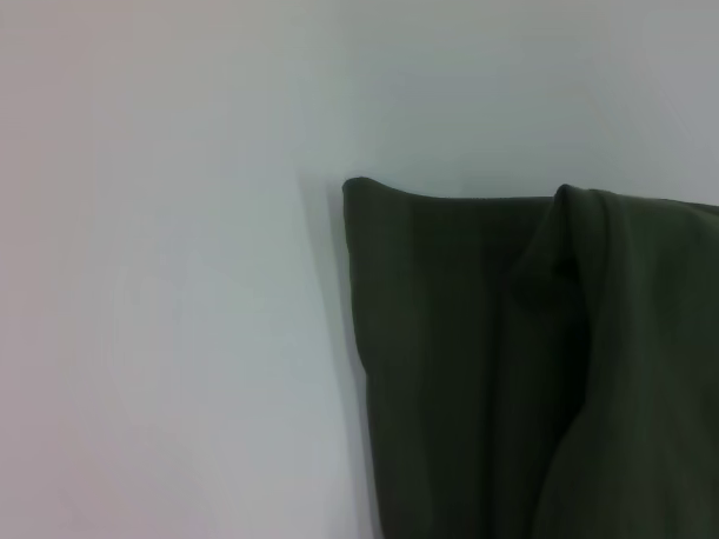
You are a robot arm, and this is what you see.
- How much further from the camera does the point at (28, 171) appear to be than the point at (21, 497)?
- Estimated 32 millimeters.
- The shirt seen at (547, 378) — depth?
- 227 millimeters from the camera.
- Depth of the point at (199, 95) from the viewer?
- Looks like 238 millimeters.
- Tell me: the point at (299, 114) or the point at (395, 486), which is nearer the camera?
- The point at (395, 486) is the nearer one.
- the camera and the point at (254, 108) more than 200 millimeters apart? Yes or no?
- Yes.
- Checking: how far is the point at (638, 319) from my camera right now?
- The point at (638, 319) sits about 219 millimeters away.
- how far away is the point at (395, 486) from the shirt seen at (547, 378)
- It comes to 60 millimeters.
